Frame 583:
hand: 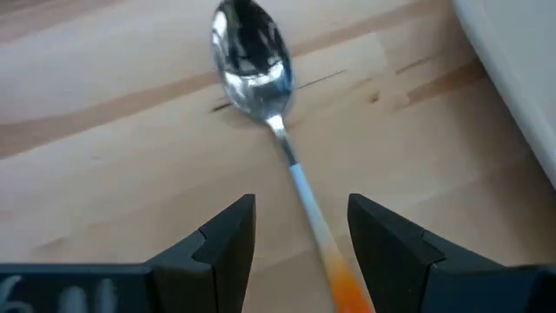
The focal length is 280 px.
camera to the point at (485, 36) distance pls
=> 11.6 cm
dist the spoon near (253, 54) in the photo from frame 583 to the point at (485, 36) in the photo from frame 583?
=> 9.8 cm
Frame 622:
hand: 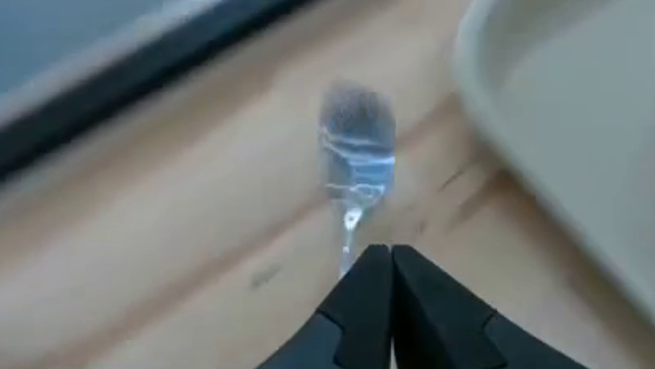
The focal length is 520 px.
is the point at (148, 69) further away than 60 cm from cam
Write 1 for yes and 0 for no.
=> 0
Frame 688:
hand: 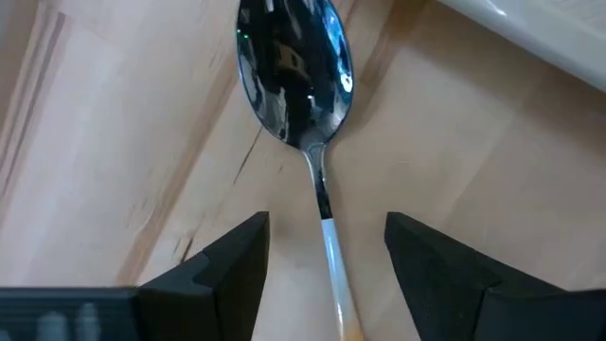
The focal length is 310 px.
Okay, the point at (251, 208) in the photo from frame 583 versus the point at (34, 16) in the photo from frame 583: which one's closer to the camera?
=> the point at (251, 208) in the photo from frame 583
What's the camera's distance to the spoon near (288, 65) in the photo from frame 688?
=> 8.6 cm
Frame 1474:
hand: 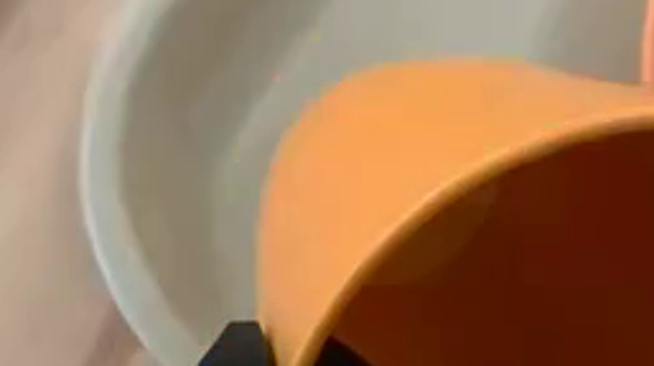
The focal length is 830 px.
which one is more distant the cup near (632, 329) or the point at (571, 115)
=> the cup near (632, 329)
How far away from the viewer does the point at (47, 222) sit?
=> 18.8 cm
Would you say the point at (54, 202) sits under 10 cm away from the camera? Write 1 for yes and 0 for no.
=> 0
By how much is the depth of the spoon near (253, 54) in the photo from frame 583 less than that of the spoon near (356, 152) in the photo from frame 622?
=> 12.3 cm
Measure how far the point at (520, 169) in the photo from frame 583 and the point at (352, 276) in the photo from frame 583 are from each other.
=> 9.1 cm
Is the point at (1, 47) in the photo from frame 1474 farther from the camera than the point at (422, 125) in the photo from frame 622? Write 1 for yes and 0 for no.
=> 0
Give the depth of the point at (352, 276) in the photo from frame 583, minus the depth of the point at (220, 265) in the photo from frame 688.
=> 5.1 cm
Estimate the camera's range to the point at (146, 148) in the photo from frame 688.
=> 9.6 cm
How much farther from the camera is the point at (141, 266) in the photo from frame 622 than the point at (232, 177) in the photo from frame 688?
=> 13.8 cm
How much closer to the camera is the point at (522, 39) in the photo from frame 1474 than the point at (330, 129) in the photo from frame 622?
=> 4.0 cm
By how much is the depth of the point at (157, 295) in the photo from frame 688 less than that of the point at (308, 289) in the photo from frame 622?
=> 18.8 cm
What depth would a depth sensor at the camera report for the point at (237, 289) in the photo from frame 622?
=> 22.7 cm
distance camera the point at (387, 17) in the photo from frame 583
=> 13.8 cm
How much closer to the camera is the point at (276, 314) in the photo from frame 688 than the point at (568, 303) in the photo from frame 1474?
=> 5.0 cm
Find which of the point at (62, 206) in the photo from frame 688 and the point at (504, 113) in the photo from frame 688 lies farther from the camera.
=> the point at (62, 206) in the photo from frame 688
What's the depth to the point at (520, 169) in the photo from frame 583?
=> 12.6 cm
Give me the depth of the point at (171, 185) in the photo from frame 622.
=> 24.6 cm
